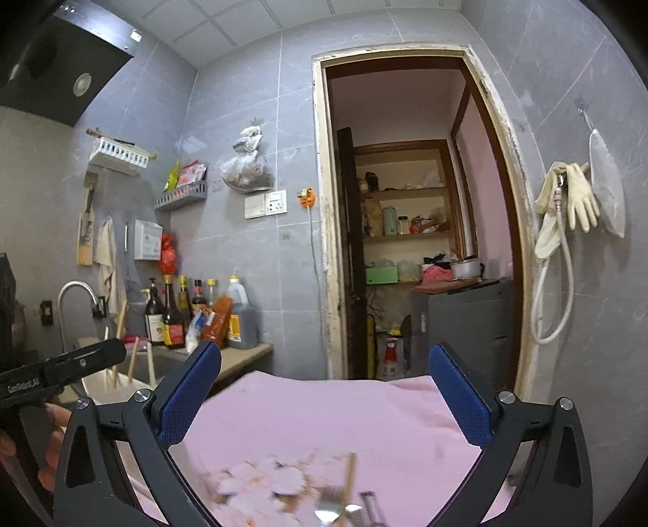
estimated depth of the cloth at (324, 418) ... 35.9 centimetres.
camera depth of the chopstick at (349, 476) ... 21.8 centimetres.
the spot at (449, 364) distance to camera ... 8.7 centimetres.
